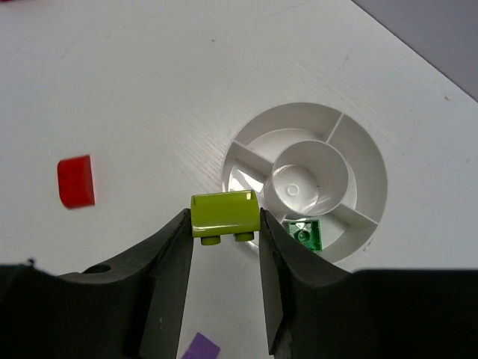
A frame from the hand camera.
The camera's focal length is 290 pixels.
If you scanned the image starting at its right edge, which would you reach last, the purple lego near <202, 348> or the red lego near <75, 179>?
the red lego
Suppose I rotate this shot 90° clockwise to make it portrait. Will the purple lego near <202, 348> sit lower or higher in the frame than the red lego near <75, 179>?
lower
After rotating the image 180 degrees, would the purple lego near <202, 348> be shown higher than the red lego near <75, 179>?
yes
